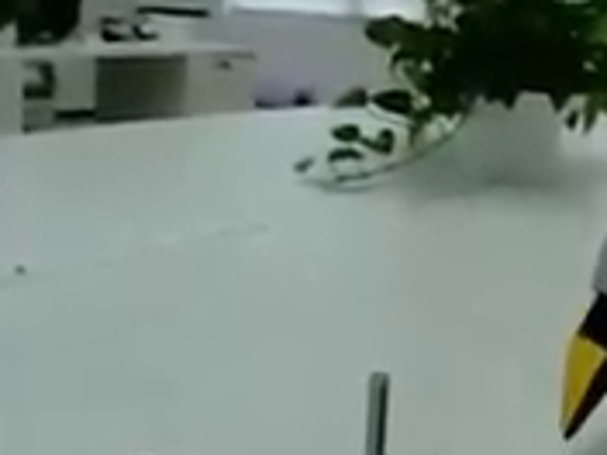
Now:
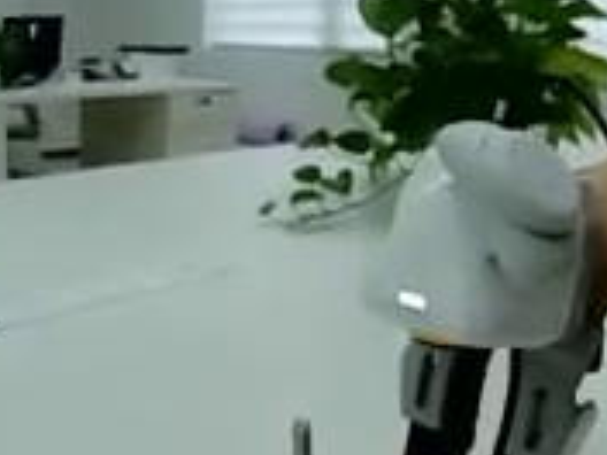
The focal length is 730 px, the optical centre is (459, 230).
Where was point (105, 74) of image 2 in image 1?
[123, 34]
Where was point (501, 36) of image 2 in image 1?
[545, 4]
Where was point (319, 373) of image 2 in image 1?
[371, 332]
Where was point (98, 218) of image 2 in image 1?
[127, 172]
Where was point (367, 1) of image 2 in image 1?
out of view
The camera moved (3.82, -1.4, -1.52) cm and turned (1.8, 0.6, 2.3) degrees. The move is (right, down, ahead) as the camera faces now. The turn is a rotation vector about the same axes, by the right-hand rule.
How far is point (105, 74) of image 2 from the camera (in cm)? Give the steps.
In image 1: (123, 34)
Lens distortion: too large to triangulate
Depth by eye ≈ 300.1 cm
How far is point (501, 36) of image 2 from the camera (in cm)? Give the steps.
In image 1: (545, 4)
Lens distortion: too large to triangulate
Depth by eye ≈ 96.6 cm
